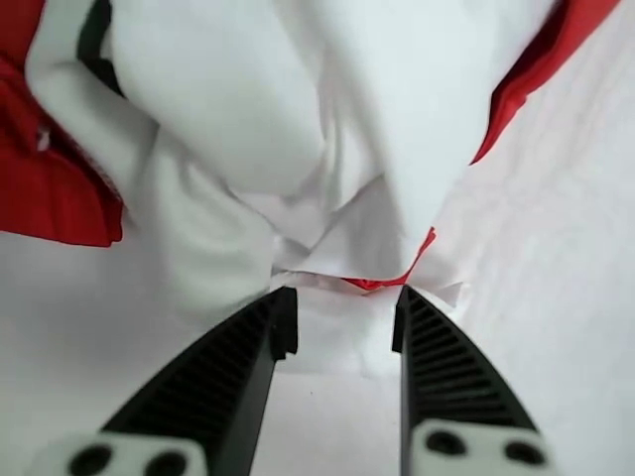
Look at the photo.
[request] Could you figure out which of the white-and-red shirt at (248, 119) and point (277, 321) is farther away?
[reply] Point (277, 321) is more distant.
[request] quick q: point (425, 88) farther from cam than point (594, 279)?
[reply] no
[request] Let me know the depth of point (155, 136).
[reply] Close to 4.4 inches.
[request] checking depth order, point (348, 100) or point (109, 202) nearer the camera?
[reply] The nearer one is point (348, 100).
[request] What depth does the camera see point (585, 168) at?
[reply] It's roughly 6.2 inches from the lens.
[request] I want to know how far the white-and-red shirt at (248, 119) is from point (348, 100).
[reply] Best guess: 0.8 inches.
[request] Please determine how far apart point (109, 202) and point (155, 136) are.
[reply] Straight line: 2.0 inches.
